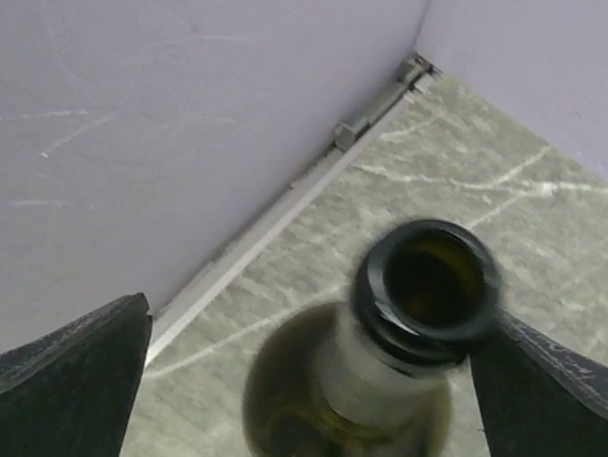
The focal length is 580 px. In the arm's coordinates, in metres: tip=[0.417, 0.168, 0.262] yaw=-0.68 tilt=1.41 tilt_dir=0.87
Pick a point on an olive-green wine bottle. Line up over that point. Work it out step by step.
Olive-green wine bottle: pixel (346, 404)
Spot straight below the gripper: (295, 354)
Offset right in the picture ≈ 0.012 m
Offset up in the picture ≈ -0.021 m
Picture right, in the arm's axes = (cos(yaw), sin(yaw)) = (cos(-0.68), sin(-0.68)) = (0.778, -0.629)
Picture up, in the arm's axes = (-sin(yaw), cos(yaw)) = (0.629, 0.778)
Move = offset right × picture right + offset up × picture up = 0.012 × (0.778, -0.629) + (-0.021) × (0.629, 0.778) = (-0.004, -0.024) m
Goal = tip + move = (0.417, 0.168) + (-0.004, -0.024) = (0.413, 0.144) m
Length of the move = √((-0.004)² + (-0.024)²) = 0.024 m
Lined up before moving (within 0.02 m)? 0.024 ≥ 0.02, so no
